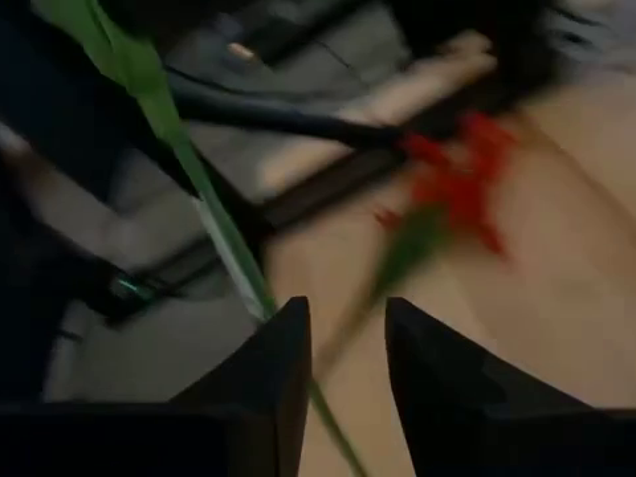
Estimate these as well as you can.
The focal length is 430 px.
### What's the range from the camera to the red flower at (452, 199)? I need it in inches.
15.5

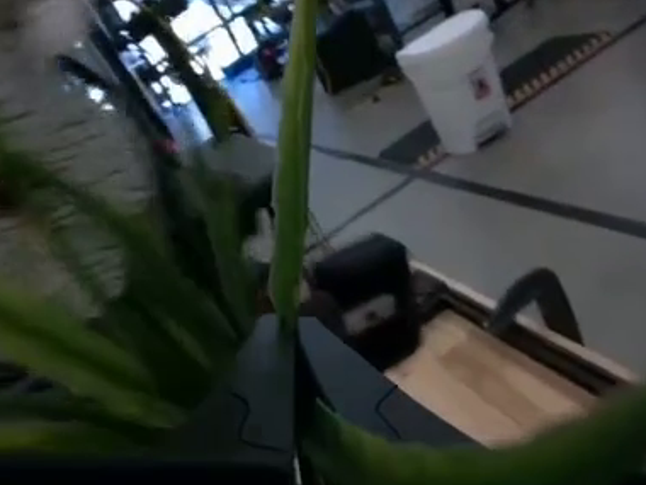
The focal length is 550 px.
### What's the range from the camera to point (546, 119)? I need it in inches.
124.4

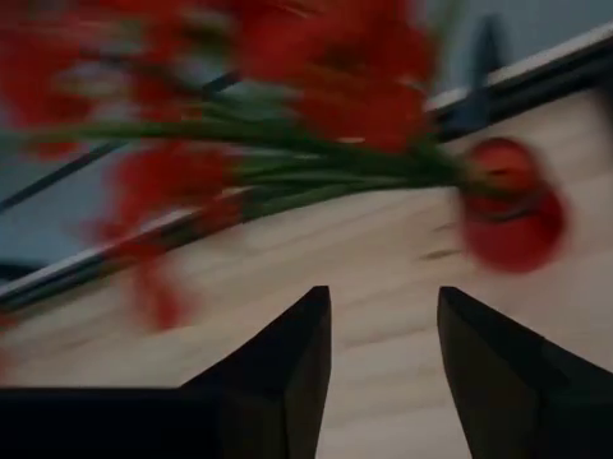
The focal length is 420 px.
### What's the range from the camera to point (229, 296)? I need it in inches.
15.3

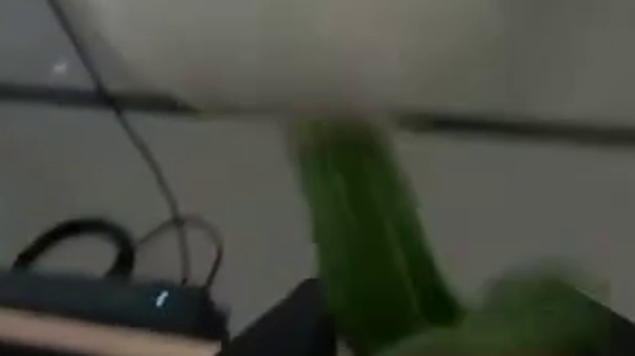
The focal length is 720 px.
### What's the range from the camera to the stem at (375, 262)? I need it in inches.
3.3

